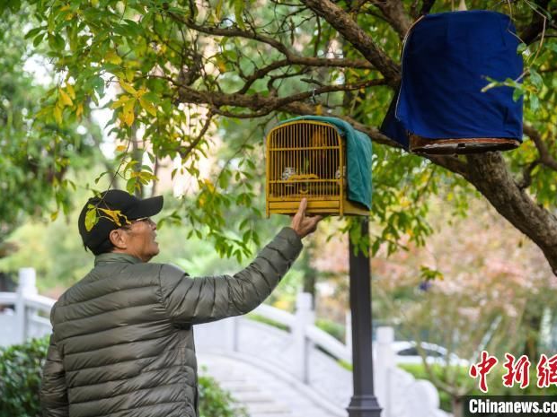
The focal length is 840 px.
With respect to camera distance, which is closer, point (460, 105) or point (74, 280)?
point (460, 105)

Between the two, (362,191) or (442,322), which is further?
(442,322)

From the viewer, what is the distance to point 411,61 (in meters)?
3.69

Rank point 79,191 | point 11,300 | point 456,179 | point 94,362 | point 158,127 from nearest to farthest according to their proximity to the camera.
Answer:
point 94,362 < point 158,127 < point 456,179 < point 11,300 < point 79,191

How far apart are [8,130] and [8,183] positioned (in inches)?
142

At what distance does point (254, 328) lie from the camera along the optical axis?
46.9ft

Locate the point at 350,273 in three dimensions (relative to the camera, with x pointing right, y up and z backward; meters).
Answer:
(0.57, -0.51, -6.58)

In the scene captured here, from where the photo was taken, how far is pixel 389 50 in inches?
249

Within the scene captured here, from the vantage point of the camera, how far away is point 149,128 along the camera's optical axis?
5378 mm

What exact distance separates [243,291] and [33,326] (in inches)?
453

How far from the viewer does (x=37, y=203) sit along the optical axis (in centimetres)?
1188

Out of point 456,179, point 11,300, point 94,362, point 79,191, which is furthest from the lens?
point 79,191

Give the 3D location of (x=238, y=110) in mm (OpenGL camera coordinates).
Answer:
(-325, 796, -6825)

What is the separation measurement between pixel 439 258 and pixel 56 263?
11.0 metres

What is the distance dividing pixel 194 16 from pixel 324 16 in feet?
3.66

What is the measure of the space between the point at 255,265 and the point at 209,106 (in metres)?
1.82

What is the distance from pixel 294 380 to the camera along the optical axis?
1307 centimetres

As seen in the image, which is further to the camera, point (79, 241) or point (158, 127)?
point (79, 241)

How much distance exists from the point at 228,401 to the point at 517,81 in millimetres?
7759

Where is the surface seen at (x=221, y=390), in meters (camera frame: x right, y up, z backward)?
(-0.68, -2.16, -9.94)

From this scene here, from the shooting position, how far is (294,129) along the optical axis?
4.05 m

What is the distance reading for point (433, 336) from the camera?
18851 millimetres

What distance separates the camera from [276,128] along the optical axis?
161 inches
